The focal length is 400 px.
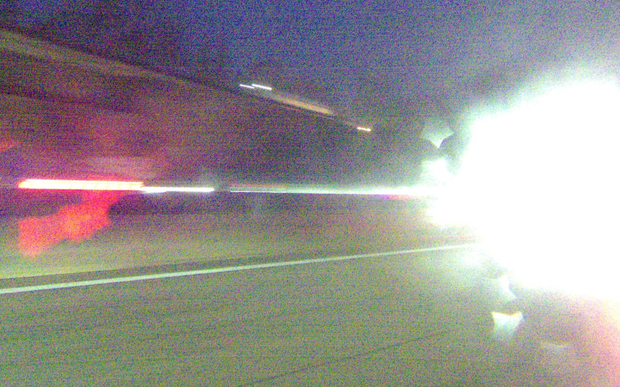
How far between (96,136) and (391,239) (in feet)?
57.4

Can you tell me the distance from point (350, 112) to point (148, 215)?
37.2m

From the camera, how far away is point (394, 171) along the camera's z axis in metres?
39.2

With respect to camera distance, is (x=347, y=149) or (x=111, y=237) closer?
(x=111, y=237)

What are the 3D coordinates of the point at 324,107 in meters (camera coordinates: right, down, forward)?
(1.94, -10.92, 53.09)

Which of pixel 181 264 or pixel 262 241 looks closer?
pixel 181 264

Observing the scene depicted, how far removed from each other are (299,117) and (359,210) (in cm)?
2807

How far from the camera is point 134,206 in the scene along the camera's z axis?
26.8ft

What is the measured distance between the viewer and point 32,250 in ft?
21.0

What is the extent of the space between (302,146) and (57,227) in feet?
94.1

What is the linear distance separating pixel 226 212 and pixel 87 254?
9.03 feet

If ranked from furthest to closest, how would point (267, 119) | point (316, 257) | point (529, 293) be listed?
point (267, 119) → point (316, 257) → point (529, 293)

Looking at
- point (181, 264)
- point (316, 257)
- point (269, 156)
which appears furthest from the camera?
point (269, 156)

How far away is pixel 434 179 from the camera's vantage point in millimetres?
42465

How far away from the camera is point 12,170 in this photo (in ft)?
62.3

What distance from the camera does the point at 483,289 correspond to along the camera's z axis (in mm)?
6198

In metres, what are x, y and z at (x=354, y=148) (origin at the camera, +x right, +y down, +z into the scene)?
(4.25, -4.15, 39.15)

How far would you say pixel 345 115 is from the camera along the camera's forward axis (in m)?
43.0

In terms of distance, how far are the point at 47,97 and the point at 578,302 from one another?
22.8m

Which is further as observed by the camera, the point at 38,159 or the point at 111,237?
the point at 38,159

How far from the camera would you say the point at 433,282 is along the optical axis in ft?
21.8

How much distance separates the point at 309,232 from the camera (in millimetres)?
9756

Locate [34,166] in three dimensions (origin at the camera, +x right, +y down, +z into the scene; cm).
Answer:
(-1382, -129, 1955)
